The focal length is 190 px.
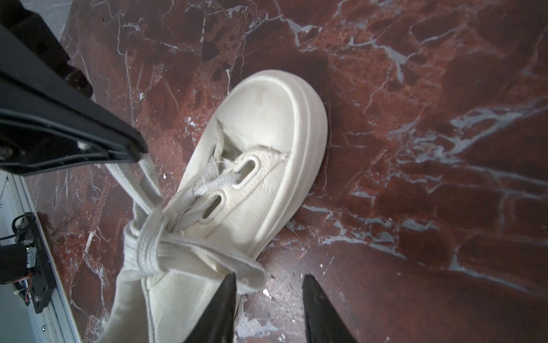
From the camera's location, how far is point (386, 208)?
13.3 cm

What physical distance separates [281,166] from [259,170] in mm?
14

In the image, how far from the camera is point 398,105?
135 millimetres

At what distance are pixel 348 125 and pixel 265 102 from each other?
6.9 centimetres

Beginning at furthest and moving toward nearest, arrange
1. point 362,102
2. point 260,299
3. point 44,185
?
point 44,185 → point 260,299 → point 362,102

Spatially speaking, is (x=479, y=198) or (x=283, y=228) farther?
(x=283, y=228)

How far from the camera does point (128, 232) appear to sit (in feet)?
0.376

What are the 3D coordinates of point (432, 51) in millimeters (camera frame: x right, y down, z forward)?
(110, -75, 128)

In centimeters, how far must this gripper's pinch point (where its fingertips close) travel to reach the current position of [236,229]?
3.8

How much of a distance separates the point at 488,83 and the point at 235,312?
243 mm

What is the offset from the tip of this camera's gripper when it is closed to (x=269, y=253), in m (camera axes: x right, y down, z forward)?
(0.003, 0.016, 0.075)

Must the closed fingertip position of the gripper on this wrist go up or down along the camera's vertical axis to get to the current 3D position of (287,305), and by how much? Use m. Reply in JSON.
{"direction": "down", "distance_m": 0.052}

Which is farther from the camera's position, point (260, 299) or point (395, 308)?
point (260, 299)

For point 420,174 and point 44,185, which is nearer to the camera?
point 420,174

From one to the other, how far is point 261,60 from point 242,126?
0.094 m

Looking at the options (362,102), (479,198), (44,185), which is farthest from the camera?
(44,185)

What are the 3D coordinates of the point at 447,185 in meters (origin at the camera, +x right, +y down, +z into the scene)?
(0.112, 0.007, 0.120)

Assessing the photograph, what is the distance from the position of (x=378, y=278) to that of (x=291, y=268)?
0.063 meters

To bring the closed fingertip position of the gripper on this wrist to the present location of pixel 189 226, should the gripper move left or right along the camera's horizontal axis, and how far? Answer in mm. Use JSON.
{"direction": "left", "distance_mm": 49}

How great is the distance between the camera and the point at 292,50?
175 mm

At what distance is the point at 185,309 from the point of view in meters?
0.116

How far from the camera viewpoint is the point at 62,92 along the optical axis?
0.084 metres

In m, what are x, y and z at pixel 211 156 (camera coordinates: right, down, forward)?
(-0.041, -0.011, 0.142)

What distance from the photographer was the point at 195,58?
0.231 m

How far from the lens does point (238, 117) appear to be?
0.434ft

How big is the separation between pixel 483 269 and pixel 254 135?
0.498 ft

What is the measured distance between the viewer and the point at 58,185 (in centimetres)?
38.1
